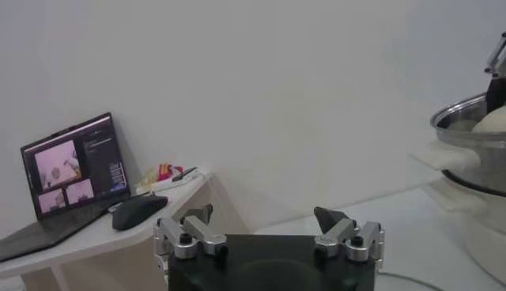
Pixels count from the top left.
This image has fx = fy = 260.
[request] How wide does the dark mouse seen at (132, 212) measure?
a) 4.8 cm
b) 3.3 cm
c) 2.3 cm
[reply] a) 4.8 cm
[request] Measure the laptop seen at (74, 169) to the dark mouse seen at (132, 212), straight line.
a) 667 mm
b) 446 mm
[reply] b) 446 mm
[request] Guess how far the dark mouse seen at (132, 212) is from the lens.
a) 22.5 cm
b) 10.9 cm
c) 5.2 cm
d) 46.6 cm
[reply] d) 46.6 cm
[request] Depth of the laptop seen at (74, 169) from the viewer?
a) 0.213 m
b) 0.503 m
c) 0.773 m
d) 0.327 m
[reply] c) 0.773 m
